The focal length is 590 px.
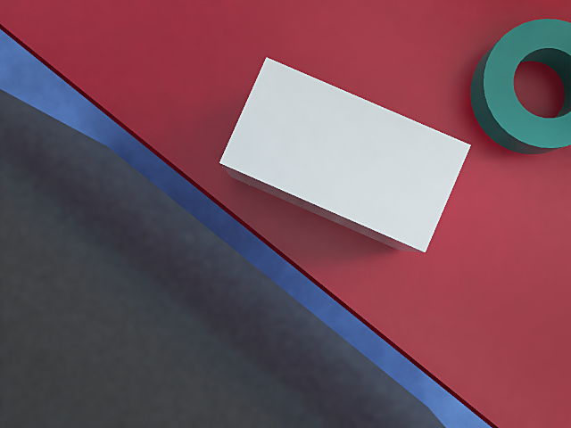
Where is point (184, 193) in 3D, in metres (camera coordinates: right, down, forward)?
(-0.169, -0.034, 0.987)

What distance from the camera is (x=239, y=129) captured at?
0.764 ft

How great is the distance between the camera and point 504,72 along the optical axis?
0.869ft

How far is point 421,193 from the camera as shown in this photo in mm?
231

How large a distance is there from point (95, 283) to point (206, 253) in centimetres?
39.0

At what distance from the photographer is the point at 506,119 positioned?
26.4 centimetres

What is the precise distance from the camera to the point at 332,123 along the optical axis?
0.764 feet

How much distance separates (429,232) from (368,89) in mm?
87

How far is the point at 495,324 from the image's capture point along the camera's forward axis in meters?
0.278

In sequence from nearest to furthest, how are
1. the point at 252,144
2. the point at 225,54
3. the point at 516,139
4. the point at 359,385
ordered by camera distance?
the point at 252,144 → the point at 516,139 → the point at 225,54 → the point at 359,385

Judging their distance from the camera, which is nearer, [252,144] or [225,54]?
[252,144]

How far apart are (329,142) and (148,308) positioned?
115 mm

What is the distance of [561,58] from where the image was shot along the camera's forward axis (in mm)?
271

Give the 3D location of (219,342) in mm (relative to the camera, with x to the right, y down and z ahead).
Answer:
(-35, 68, 312)

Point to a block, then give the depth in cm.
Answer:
(343, 158), 23.2 cm

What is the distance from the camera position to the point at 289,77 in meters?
0.234

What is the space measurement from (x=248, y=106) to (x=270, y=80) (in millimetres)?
14

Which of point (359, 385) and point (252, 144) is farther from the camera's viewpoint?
point (359, 385)
